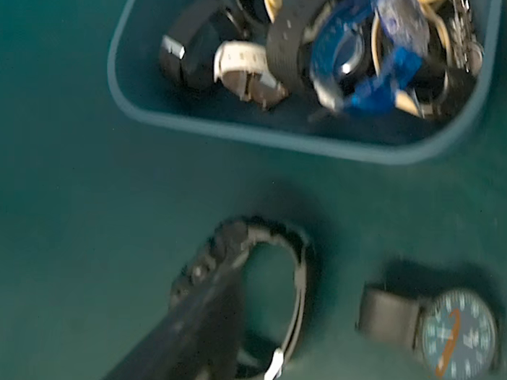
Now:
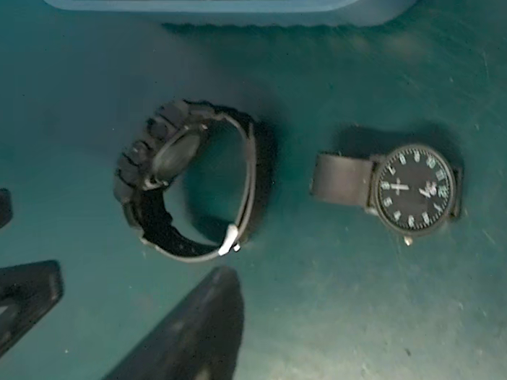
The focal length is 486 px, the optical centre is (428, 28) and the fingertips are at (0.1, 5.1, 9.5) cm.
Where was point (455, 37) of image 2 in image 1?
[500, 179]
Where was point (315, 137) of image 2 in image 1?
[361, 264]
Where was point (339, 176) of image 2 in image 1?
[386, 315]
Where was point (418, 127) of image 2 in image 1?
[462, 268]
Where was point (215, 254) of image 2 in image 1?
[260, 379]
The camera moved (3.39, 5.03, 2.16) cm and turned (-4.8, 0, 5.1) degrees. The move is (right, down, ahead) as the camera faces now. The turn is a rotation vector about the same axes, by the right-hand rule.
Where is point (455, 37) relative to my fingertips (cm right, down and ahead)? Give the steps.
Match in image 1: (500, 179)
Lens distortion: small, but non-square pixels can throw off triangulation
Depth ≈ 27.2 cm
Right of the camera = (x - centre x) * depth / focal length = (455 - 428) * 27.2 / 486 = 1.5 cm
Down from the camera = (y - centre y) * depth / focal length = (37 - 28) * 27.2 / 486 = 0.5 cm
From the fingertips = (right, down, depth) - fingertips = (1.5, 0.5, 27.2) - (0.1, 5.1, 9.5) = (1.4, -4.6, 17.7) cm
Between the fingers? no
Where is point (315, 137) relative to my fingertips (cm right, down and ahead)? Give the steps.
Match in image 1: (361, 264)
Lens distortion: small, but non-square pixels can throw off triangulation
Depth ≈ 27.5 cm
Right of the camera ≈ -6.4 cm
Down from the camera ≈ 5.7 cm
From the fingertips = (right, down, depth) - fingertips = (-6.4, 5.7, 27.5) - (0.1, 5.1, 9.5) = (-6.5, 0.6, 18.0) cm
Between the fingers? no
